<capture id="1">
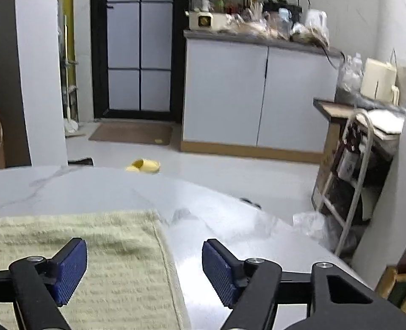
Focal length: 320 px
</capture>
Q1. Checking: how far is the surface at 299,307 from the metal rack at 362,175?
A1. 99.8 cm

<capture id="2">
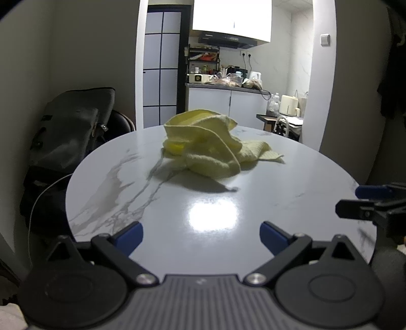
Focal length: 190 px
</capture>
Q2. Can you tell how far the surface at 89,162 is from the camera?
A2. 30.4 cm

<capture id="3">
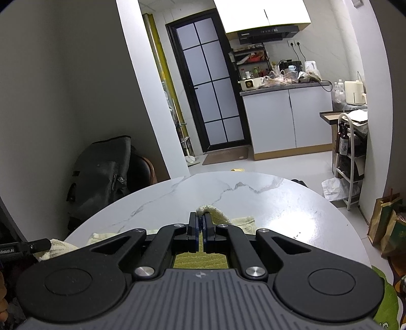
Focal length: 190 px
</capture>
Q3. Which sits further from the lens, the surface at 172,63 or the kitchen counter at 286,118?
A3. the surface at 172,63

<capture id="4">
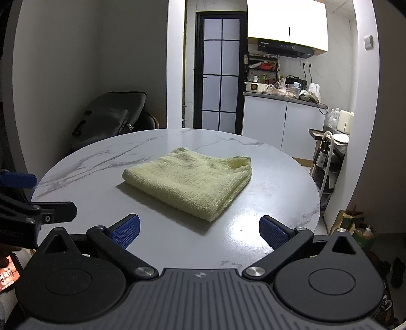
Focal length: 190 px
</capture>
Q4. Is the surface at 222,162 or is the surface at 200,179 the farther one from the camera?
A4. the surface at 222,162

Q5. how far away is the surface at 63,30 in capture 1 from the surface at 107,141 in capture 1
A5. 88.1 cm

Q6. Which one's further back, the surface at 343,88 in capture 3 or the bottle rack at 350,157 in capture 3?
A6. the surface at 343,88 in capture 3

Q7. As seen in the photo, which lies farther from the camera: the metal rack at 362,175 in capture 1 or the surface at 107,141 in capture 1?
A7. the surface at 107,141 in capture 1

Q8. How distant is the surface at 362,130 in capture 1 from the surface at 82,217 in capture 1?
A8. 107.1 cm

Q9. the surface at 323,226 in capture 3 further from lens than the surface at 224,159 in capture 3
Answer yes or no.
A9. no

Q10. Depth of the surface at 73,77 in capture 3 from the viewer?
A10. 76.0 cm

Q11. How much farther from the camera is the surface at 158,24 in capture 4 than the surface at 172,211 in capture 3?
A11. 38.6 cm

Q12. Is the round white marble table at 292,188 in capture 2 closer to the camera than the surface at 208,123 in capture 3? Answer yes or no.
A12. yes

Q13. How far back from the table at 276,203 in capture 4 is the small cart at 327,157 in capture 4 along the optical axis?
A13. 84.9 cm

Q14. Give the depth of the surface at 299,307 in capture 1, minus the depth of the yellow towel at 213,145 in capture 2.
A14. -8.0 cm

